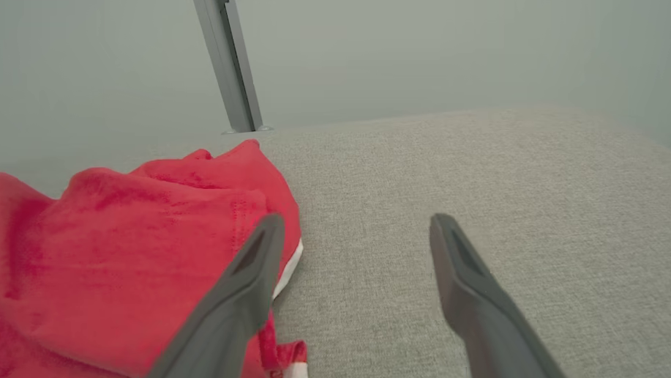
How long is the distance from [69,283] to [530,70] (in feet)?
2.530

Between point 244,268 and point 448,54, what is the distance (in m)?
0.682

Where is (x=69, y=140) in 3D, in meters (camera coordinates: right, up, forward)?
(-0.532, 0.097, 0.738)

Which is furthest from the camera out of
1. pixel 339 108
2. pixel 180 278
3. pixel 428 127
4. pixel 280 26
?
pixel 339 108

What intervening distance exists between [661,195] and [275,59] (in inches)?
23.54

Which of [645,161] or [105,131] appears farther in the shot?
[105,131]

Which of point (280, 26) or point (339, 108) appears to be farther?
point (339, 108)

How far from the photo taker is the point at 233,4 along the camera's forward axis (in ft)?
2.029

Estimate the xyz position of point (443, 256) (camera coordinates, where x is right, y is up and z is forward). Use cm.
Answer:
(2.7, -1.7, 8.9)

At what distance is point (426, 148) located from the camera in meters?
0.328

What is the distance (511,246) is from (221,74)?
61.9 cm

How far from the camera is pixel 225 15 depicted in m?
0.642

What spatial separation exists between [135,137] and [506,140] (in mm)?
690

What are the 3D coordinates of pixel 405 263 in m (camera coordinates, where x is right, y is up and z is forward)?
(0.040, -0.043, 0.207)

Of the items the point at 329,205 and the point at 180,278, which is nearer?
the point at 180,278

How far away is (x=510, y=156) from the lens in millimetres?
300

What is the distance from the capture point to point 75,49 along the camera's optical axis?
2.116ft

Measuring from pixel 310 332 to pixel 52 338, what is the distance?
0.106m

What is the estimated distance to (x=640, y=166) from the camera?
0.876 ft

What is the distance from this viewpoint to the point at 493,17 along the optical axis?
63.3 centimetres

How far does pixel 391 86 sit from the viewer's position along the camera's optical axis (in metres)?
0.698

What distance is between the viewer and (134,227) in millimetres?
195

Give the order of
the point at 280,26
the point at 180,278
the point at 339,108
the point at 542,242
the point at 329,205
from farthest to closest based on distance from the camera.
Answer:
the point at 339,108, the point at 280,26, the point at 329,205, the point at 542,242, the point at 180,278
